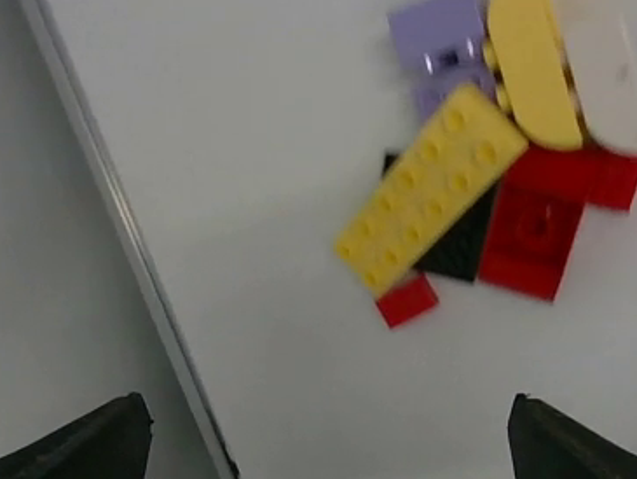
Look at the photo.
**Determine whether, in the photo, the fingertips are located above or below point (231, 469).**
In the photo, the fingertips are above point (231, 469).

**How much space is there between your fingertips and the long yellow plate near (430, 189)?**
I'd put it at 13.6 centimeters.

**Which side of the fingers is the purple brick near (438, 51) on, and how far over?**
I'd say 3.7 centimeters right.

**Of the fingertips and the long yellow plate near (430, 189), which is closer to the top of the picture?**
The long yellow plate near (430, 189) is nearer the top of the picture than the fingertips.

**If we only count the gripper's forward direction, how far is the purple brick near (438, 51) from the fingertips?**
14.8 centimeters or so.

